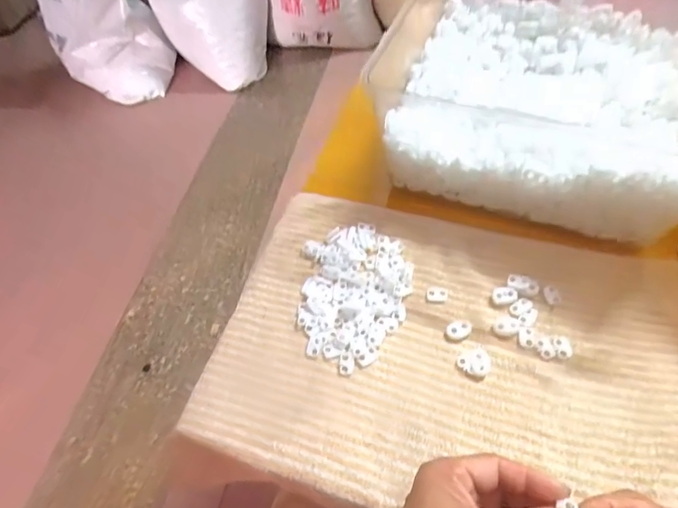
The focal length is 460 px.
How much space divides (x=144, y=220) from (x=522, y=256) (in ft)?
4.53

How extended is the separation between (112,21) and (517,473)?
1521 mm

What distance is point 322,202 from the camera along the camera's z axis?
49.0 cm

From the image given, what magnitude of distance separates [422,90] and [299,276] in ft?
0.77

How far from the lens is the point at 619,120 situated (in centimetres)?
45.3

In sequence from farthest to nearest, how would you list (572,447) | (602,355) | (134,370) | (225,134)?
(225,134) → (134,370) → (602,355) → (572,447)

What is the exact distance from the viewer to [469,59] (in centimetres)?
51.7

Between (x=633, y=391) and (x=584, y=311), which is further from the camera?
(x=584, y=311)

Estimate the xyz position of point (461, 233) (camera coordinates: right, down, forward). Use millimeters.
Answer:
(126, -21, 469)

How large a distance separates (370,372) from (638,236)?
0.27 meters

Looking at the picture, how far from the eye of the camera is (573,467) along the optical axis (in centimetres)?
33.2

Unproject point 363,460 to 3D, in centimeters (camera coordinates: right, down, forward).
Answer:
(1.9, 15.9, 35.2)

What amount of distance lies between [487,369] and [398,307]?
3.60 inches

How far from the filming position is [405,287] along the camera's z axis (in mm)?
427

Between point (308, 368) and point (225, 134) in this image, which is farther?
point (225, 134)

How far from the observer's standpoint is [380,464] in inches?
13.75

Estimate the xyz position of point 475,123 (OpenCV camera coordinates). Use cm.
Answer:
(13.7, -13.2, 46.2)

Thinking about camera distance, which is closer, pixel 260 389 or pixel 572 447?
pixel 572 447

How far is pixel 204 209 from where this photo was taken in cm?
118.8

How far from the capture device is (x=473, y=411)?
365mm

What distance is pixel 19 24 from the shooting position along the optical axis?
6.634 feet

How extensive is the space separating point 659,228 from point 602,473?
8.23 inches

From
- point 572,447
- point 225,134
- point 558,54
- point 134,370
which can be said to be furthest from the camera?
point 225,134
